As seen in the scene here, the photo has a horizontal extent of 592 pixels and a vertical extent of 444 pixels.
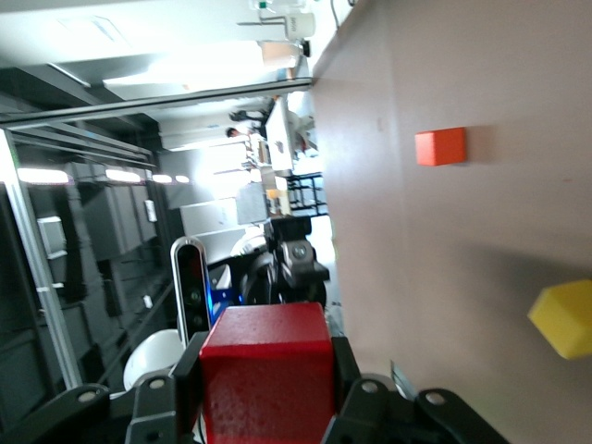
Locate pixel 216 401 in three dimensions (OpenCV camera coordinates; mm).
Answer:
(-30, 65, 130)

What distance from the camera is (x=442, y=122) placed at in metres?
0.56

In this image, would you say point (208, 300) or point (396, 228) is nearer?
point (208, 300)

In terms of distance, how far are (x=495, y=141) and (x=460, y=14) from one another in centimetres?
18.1

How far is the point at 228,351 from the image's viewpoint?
0.13 metres

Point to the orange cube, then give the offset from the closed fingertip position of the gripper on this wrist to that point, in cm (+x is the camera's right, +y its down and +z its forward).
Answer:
(440, 146), offset (21.4, -17.0, 34.6)

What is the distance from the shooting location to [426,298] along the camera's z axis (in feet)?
2.32

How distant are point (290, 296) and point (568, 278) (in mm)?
305

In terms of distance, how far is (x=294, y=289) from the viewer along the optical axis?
26.3 centimetres

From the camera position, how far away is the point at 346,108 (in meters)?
1.03

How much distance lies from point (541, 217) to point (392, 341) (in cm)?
63.1

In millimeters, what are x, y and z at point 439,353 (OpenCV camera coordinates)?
(272, 251, 685)

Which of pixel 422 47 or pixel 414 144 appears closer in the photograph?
pixel 422 47

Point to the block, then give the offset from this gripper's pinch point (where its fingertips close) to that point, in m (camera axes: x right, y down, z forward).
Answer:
[268,365], offset (0.000, -0.008, -0.034)

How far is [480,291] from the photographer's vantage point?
52.6 cm

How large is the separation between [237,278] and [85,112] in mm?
1340

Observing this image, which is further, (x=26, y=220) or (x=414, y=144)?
(x=26, y=220)

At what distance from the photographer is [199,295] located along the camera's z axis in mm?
307

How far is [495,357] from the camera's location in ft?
1.69
